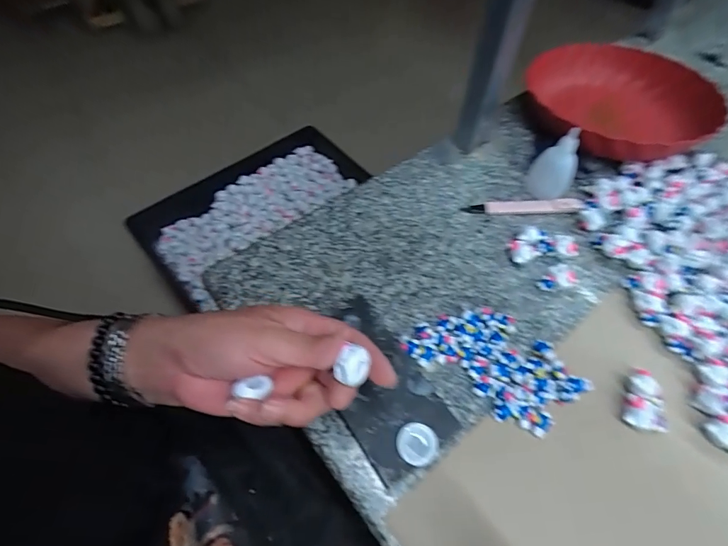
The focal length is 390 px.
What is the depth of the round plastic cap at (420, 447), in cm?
30.6
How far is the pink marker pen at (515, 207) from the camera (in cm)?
46.6
